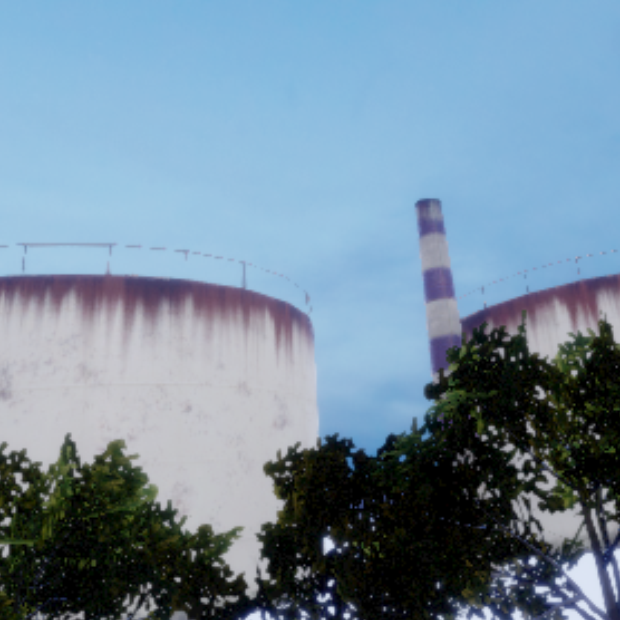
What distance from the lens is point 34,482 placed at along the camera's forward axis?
15490mm

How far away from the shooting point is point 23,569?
14.8m

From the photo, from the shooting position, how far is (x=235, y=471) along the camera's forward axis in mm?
76057

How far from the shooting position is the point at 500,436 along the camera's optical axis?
1394 centimetres

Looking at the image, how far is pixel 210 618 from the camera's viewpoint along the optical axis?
1357 centimetres

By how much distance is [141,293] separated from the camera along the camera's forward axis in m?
75.2

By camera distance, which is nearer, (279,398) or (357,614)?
(357,614)

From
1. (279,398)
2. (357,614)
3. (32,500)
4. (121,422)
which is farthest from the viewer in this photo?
(279,398)

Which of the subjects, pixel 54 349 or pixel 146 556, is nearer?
pixel 146 556

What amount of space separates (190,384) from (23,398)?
14001 millimetres

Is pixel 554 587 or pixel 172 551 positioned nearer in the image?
pixel 554 587

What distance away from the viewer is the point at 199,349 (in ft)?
251

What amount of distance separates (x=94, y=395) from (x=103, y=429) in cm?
307

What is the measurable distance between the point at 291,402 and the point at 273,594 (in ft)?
231

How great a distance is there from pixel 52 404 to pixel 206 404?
527 inches

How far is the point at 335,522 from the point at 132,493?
584 centimetres

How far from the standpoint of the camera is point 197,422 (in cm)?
7463

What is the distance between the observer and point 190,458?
73.4 m

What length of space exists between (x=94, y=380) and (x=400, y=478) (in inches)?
2454

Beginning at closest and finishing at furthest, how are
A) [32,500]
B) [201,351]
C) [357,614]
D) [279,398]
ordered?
[357,614] → [32,500] → [201,351] → [279,398]

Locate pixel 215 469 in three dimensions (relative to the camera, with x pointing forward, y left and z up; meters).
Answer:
(74.73, 8.10, -14.40)

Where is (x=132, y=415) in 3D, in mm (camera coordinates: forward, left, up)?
(72003, 15208, -8857)

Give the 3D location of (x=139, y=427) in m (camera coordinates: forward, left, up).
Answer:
(72.01, 14.58, -9.85)
